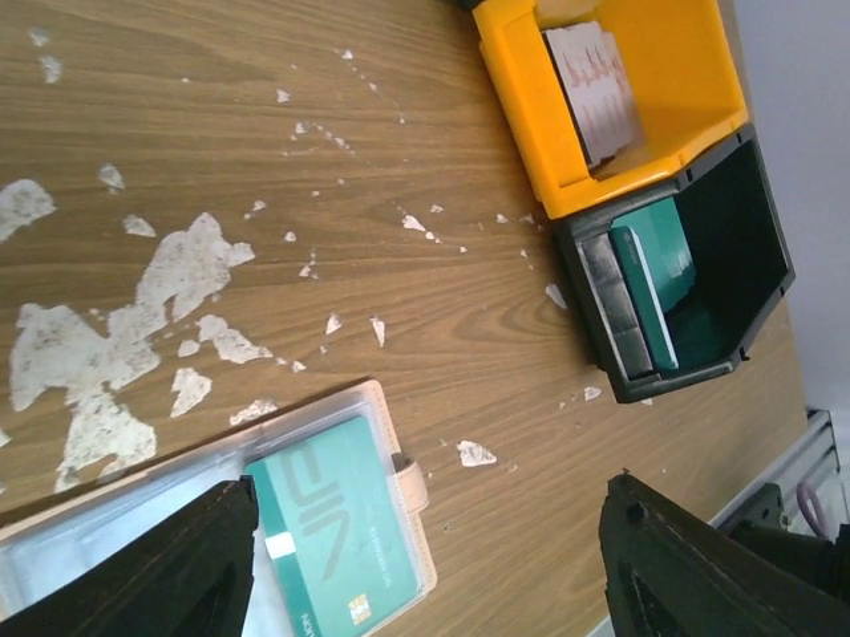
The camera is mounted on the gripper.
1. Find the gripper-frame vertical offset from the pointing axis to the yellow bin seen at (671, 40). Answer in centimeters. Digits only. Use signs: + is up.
+9.6
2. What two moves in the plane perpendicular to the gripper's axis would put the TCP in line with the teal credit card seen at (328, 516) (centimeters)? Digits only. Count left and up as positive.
+3.9, -8.7
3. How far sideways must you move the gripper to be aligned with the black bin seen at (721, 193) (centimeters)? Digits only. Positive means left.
-22.0
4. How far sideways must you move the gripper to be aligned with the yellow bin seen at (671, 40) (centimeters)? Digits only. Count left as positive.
-17.2
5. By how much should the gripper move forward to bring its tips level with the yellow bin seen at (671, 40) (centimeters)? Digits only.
33.9
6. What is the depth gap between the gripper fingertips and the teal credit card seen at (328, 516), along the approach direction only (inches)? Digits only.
3.3
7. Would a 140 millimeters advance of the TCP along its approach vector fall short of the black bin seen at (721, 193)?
Yep.
